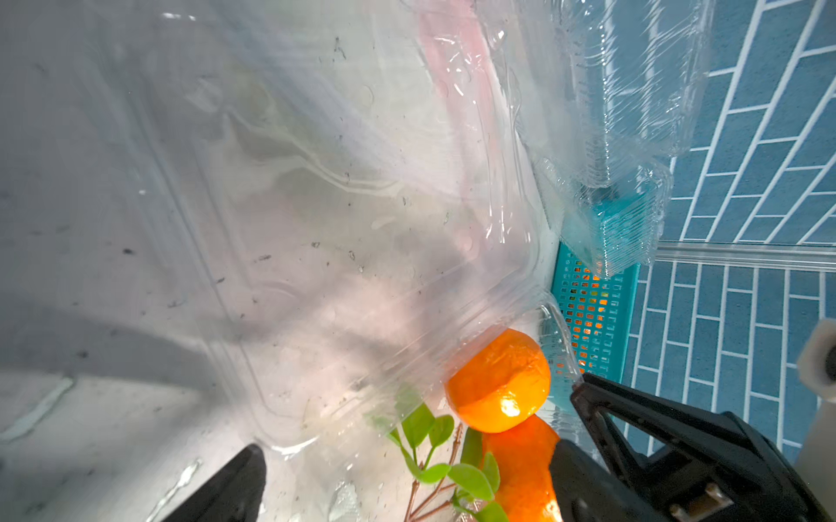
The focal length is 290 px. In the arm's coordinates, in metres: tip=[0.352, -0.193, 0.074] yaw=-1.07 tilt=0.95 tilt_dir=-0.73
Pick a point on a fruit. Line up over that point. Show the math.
Fruit: at (497, 390)
Where the gripper would land: (303, 382)
Offset right in the picture ≈ 0.075 m
Offset up in the picture ≈ -0.018 m
Picture right, in the arm's axes = (cos(yaw), sin(yaw)) = (cos(-1.07), sin(-1.07)) = (0.480, -0.877)
Picture up, in the arm's axes = (-sin(yaw), cos(yaw)) = (0.877, 0.480)
Move = offset right * picture right + offset up * picture up = 0.075 * (0.480, -0.877) + (-0.018) * (0.877, 0.480) = (0.020, -0.074) m
Target = tip + move = (0.352, -0.193) + (0.020, -0.074) = (0.372, -0.267) m
Distance to move = sqrt(0.020^2 + (-0.074)^2) = 0.077 m
Lined up to begin with (within 0.02 m)? 0.077 >= 0.02, so no
